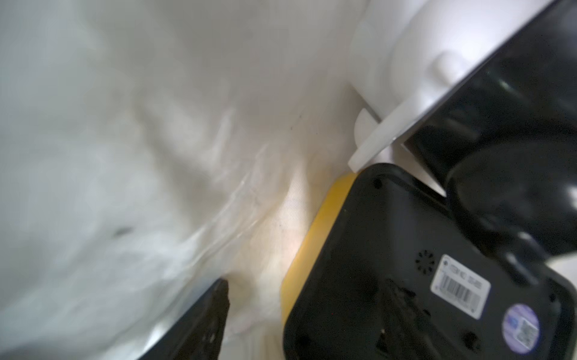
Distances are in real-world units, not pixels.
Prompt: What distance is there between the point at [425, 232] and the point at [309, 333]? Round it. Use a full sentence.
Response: The real-world distance between the point at [425, 232] and the point at [309, 333] is approximately 0.07 m.

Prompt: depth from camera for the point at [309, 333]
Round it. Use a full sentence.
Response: The camera sees the point at [309, 333] at a depth of 0.09 m.

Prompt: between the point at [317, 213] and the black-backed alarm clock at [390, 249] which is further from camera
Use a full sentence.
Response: Between the point at [317, 213] and the black-backed alarm clock at [390, 249], the object deeper in the scene is the point at [317, 213].

